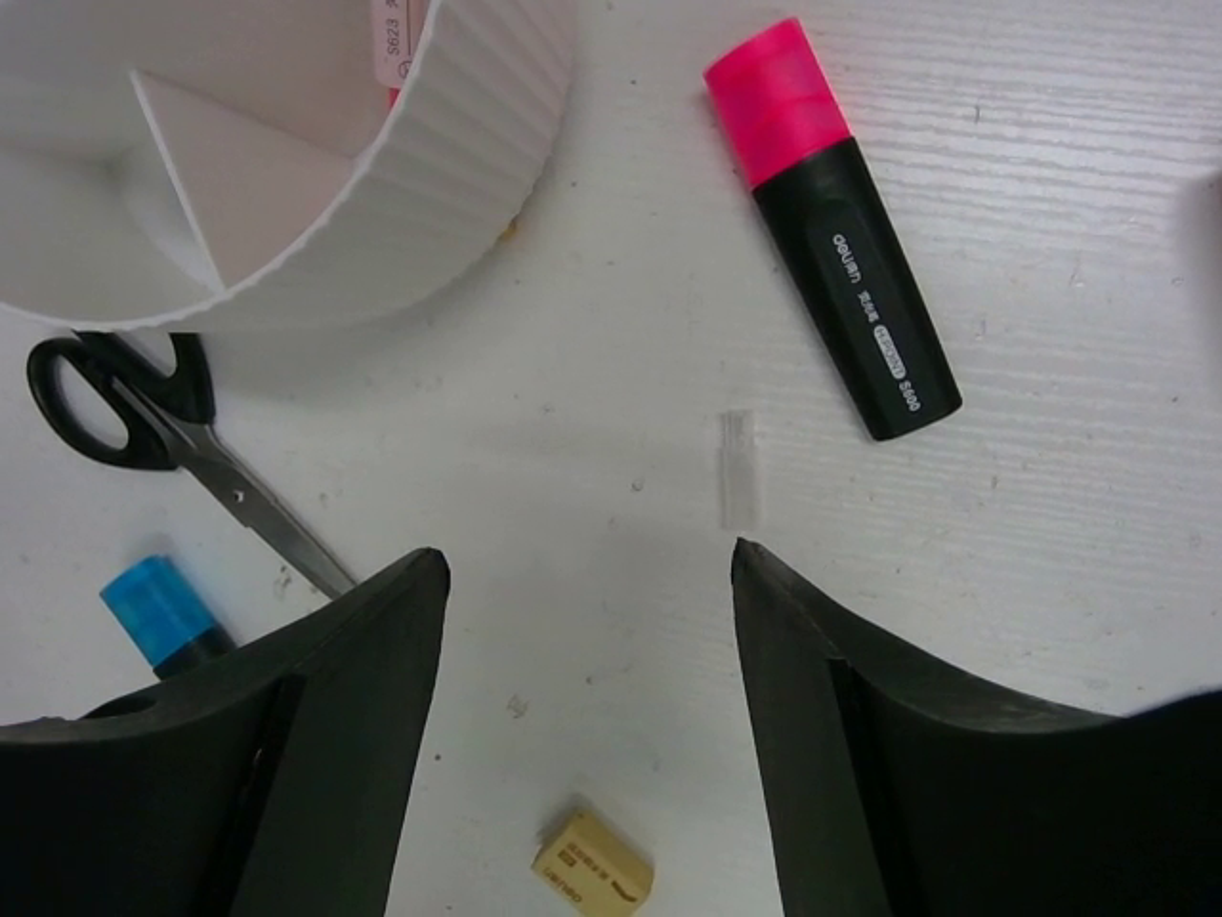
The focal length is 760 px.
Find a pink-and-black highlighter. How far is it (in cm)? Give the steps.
Pixel: (791, 138)
Edges: (745, 44), (926, 425)
Size in pixels = sqrt((926 - 745)^2 + (425 - 44)^2) = 422 px
Physical size ≈ 10.4 cm
Depth = focal length * physical size / size in pixels = 760 * 10.4 / 422 = 18.7 cm
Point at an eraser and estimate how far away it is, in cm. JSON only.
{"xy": [587, 864], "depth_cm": 23.2}
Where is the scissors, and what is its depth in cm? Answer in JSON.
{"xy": [167, 411], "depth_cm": 24.5}
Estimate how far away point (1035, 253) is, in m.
0.189
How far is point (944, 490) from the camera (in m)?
0.203
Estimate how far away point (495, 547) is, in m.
0.234
